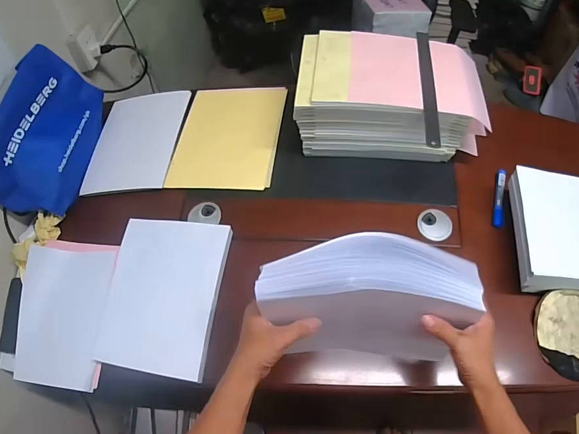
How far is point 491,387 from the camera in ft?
1.327

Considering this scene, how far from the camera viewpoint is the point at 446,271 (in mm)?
437

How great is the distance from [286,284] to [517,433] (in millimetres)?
330

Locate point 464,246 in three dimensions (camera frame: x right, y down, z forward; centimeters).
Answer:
(32.1, 4.7, 68.3)

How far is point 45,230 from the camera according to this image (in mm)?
771

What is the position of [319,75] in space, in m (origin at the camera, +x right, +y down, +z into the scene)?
(0.045, -0.261, 0.698)

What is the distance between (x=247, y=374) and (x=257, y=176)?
0.421m

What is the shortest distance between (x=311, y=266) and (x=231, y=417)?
0.666 feet

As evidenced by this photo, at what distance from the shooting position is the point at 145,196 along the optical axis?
2.625 ft

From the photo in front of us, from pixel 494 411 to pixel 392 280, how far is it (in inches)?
8.12

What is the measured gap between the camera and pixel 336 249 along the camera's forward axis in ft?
1.516

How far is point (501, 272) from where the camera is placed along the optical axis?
25.84 inches

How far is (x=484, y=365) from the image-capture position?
41.9cm

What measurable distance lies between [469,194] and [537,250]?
8.06 inches

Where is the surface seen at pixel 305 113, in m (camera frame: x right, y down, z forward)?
(0.023, -0.184, 0.690)

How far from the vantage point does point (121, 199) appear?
80.2cm

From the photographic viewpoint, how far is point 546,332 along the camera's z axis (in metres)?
0.579
